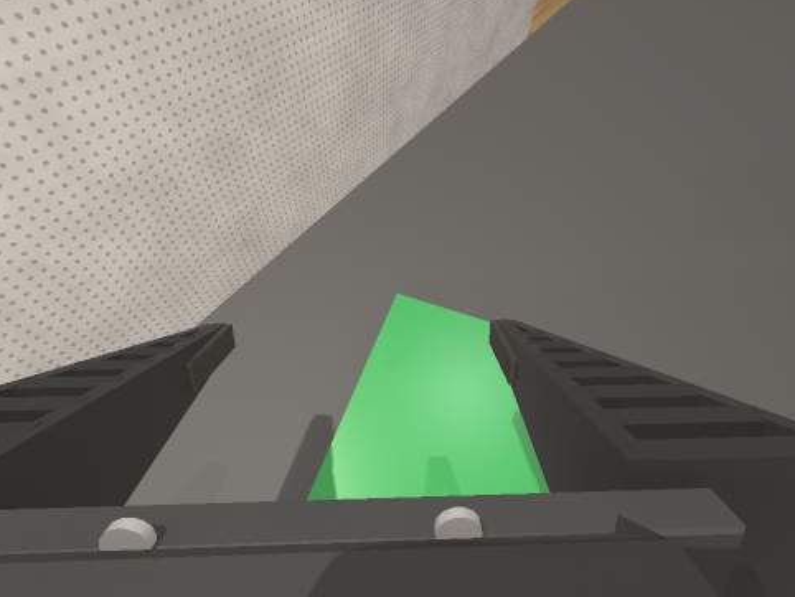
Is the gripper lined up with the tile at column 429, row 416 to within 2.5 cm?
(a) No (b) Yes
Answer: (a) No
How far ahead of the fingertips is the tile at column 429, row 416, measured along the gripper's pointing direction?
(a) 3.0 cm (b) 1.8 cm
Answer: (a) 3.0 cm
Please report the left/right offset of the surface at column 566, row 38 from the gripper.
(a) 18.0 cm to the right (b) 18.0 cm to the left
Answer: (a) 18.0 cm to the right
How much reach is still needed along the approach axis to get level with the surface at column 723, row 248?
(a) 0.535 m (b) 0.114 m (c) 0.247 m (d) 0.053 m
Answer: (b) 0.114 m
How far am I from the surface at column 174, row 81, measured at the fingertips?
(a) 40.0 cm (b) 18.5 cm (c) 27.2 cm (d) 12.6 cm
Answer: (c) 27.2 cm
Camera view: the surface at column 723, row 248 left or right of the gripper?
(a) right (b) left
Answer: (a) right
